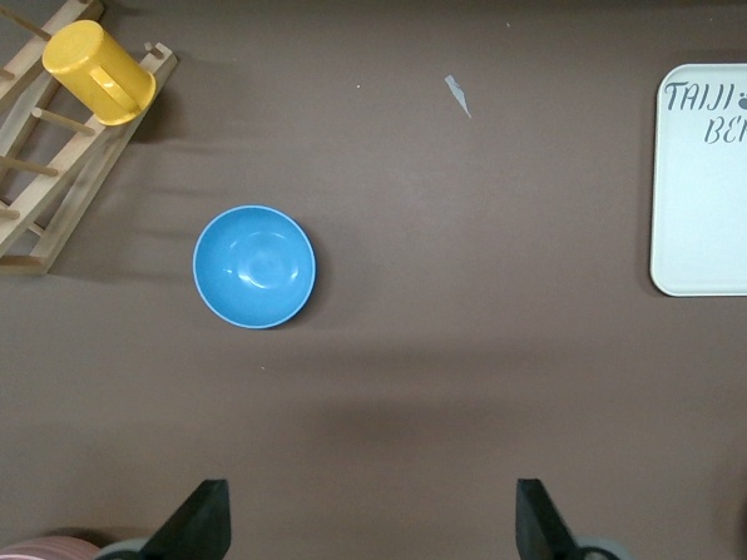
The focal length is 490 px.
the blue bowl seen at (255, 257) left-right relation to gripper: left
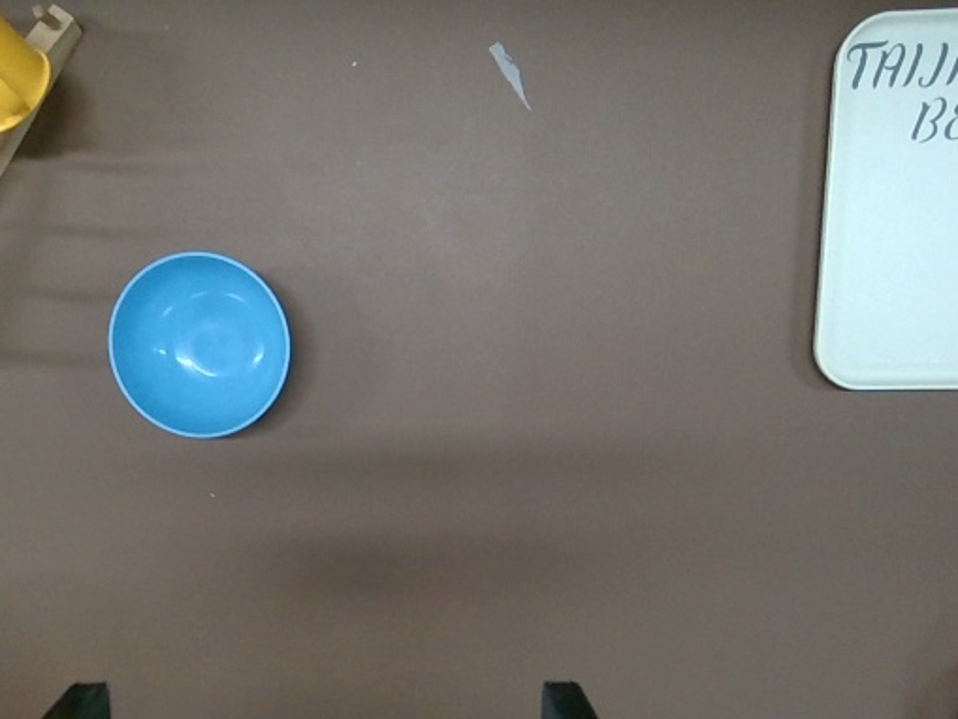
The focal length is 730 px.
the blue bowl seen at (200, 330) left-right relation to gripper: left
